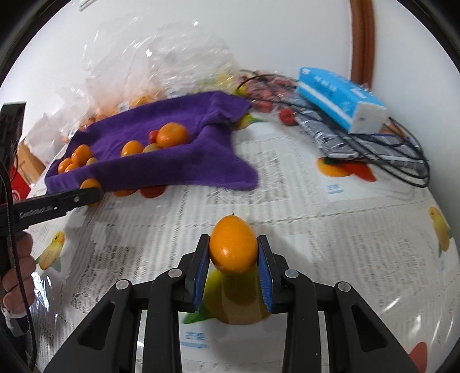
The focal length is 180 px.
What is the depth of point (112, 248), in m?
0.134
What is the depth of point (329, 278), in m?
0.102
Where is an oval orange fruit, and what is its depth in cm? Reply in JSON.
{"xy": [233, 241], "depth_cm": 10.2}
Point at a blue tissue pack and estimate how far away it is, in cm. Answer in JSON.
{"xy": [350, 105], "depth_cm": 17.7}
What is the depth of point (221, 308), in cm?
9.7
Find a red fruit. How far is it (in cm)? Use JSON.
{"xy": [286, 115], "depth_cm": 24.1}
